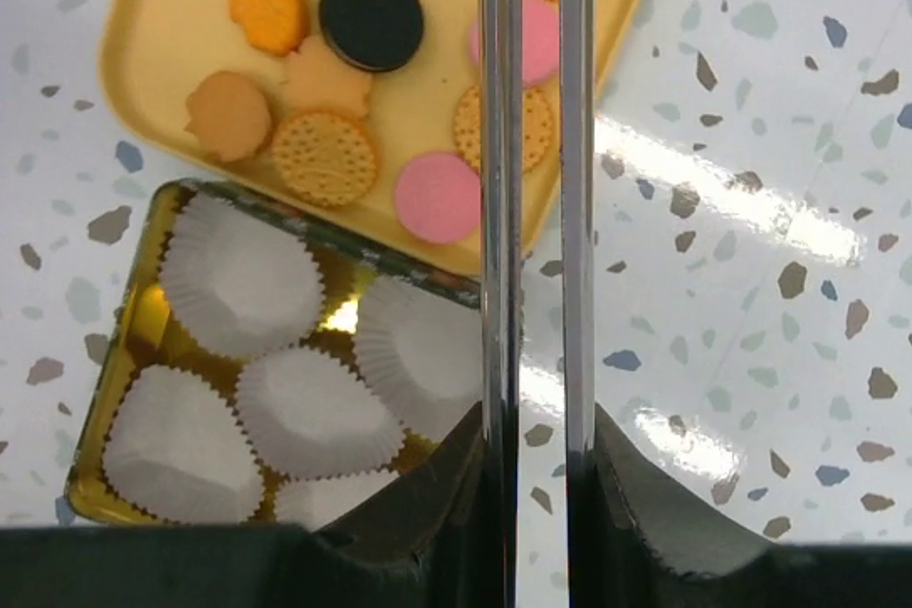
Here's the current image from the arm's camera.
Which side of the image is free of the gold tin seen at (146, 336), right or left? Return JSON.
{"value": "right"}
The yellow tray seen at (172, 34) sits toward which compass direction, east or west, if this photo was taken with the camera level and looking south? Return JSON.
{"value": "east"}
